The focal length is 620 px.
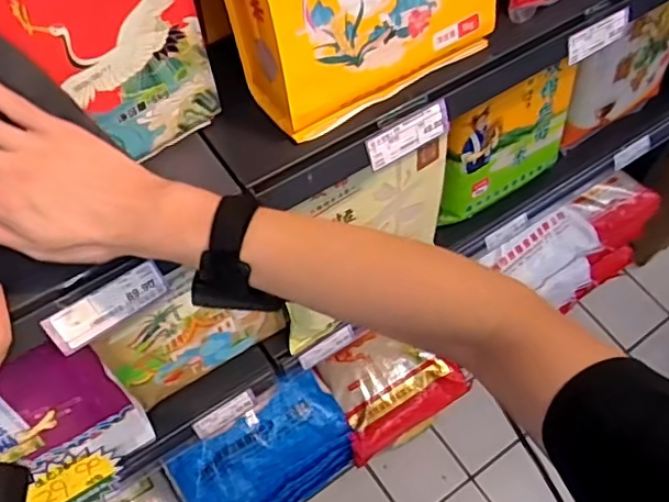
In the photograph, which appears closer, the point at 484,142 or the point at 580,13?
the point at 580,13

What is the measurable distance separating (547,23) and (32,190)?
55.2 cm

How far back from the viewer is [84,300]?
51.0 cm

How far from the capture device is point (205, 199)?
0.43 m

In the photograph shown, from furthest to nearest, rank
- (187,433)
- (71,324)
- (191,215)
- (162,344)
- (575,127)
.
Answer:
(575,127), (187,433), (162,344), (71,324), (191,215)

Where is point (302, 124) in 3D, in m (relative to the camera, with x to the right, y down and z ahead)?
(-0.029, -0.114, 0.565)

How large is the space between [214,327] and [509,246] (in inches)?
22.40

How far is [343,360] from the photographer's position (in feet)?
4.29

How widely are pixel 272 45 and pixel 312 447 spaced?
0.70m

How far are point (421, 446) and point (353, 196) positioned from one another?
1098mm

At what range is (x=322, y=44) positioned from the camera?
1.762ft

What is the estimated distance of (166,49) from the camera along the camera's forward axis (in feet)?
1.68

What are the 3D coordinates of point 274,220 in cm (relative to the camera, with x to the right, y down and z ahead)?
(-4.1, -2.1, 42.4)

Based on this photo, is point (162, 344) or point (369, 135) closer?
point (369, 135)

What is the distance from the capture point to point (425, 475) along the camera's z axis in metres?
1.65

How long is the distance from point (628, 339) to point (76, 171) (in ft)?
6.69

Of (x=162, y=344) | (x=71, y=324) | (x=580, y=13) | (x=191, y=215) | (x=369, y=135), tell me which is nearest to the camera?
(x=191, y=215)

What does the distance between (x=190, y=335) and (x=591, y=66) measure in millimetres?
759

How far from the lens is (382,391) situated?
1.32 metres

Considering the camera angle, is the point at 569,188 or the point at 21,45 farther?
the point at 569,188

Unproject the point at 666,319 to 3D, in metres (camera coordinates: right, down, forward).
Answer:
(1.077, 0.222, 1.988)

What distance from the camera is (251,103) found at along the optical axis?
61.8cm

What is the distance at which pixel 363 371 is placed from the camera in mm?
1313
